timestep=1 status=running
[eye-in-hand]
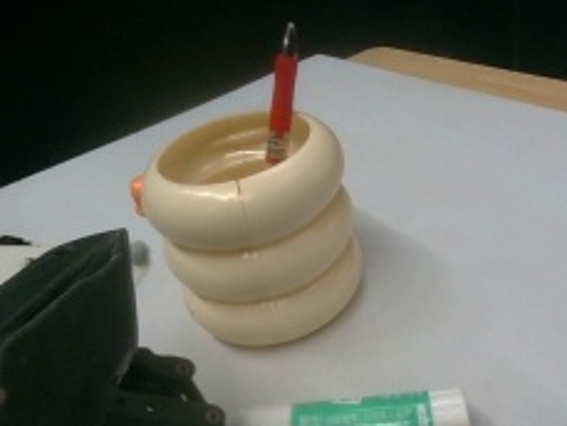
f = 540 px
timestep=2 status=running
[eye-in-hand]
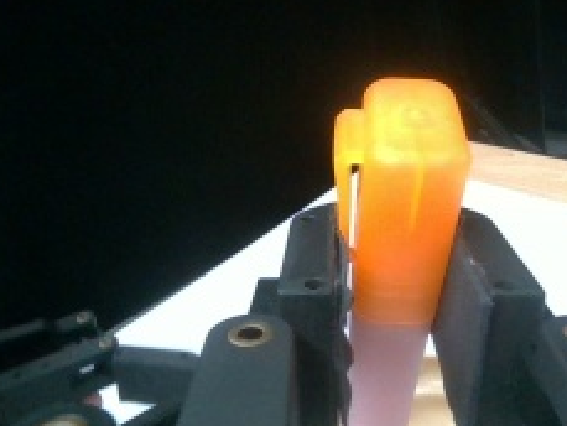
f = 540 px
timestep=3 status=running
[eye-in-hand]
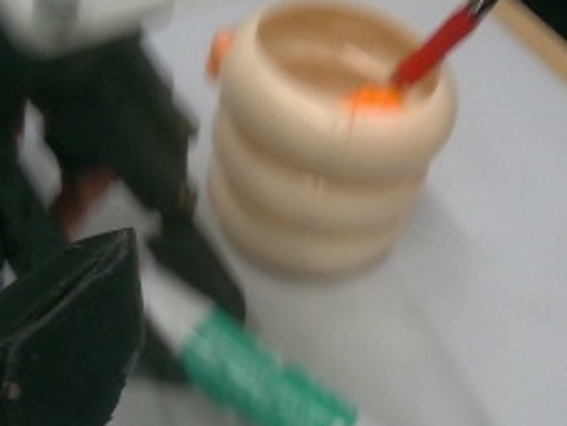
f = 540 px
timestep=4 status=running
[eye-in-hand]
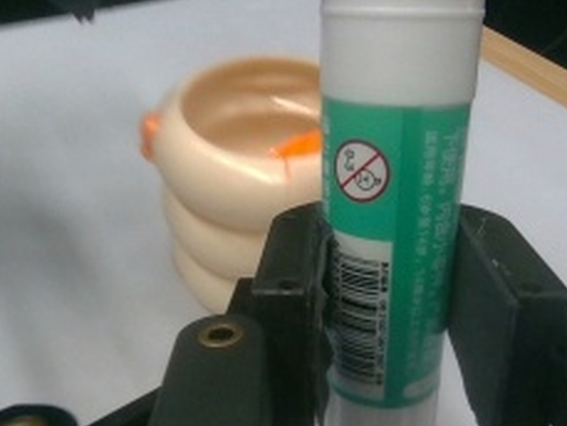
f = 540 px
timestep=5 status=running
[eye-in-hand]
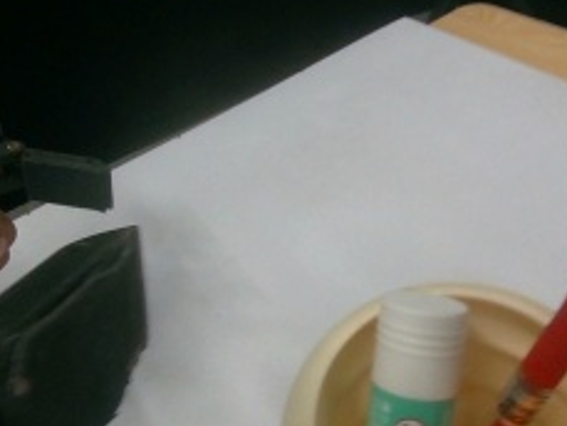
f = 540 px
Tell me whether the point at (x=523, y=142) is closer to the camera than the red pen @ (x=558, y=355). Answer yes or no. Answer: no
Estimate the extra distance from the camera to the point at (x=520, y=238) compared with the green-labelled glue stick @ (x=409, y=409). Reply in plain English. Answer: I'd say 6.0 in.
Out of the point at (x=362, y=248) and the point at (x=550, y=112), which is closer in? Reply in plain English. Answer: Looks like the point at (x=362, y=248).
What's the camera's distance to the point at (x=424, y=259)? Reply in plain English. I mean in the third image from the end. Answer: 11.2 in or so.
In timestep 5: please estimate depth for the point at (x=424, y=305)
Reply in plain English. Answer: Somewhere near 6.0 in.
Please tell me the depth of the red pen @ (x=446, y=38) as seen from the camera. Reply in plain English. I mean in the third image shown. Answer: Its depth is about 8.5 in.
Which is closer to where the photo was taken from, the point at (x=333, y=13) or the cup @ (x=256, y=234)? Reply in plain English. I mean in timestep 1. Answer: It's the cup @ (x=256, y=234).
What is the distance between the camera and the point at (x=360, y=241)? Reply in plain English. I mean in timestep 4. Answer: Estimated at 3.5 in.
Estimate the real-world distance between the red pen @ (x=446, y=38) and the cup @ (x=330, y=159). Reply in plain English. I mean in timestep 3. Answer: The distance is about 2.9 in.
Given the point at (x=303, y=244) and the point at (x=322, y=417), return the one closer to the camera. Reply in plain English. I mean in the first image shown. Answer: It's the point at (x=322, y=417).
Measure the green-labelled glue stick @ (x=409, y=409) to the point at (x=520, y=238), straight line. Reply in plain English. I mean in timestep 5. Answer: Around 7.4 in, point to point.
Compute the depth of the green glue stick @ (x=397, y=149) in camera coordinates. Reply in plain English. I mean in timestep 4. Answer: Maybe 3.2 in.
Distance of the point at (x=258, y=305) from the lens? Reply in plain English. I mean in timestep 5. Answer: 12.1 in or so.
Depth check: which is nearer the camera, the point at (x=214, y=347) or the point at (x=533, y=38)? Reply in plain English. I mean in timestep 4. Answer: That would be the point at (x=214, y=347).
